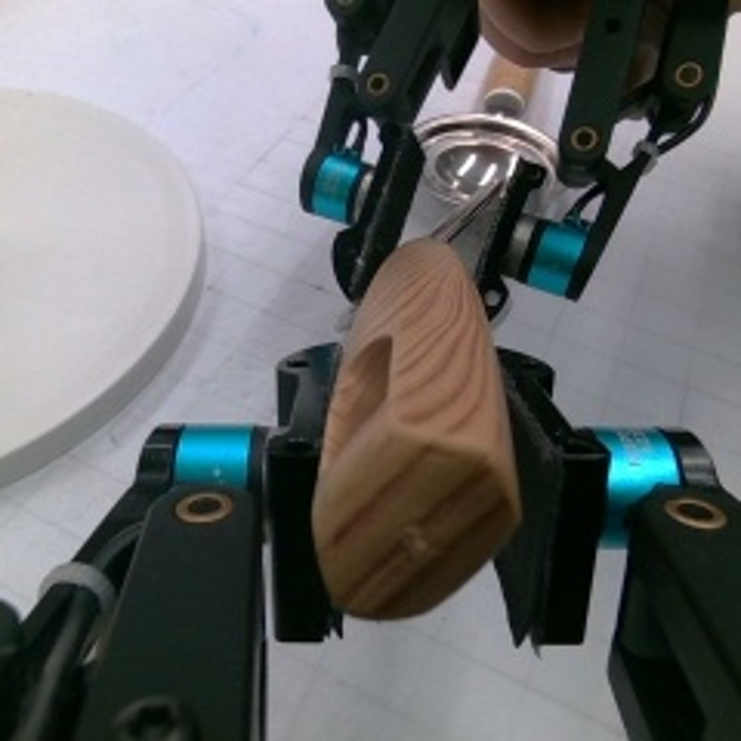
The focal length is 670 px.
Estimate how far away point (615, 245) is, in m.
0.274
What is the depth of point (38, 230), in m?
0.244
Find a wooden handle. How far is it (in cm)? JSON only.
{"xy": [418, 489], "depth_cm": 6.2}
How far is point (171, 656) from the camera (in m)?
0.051
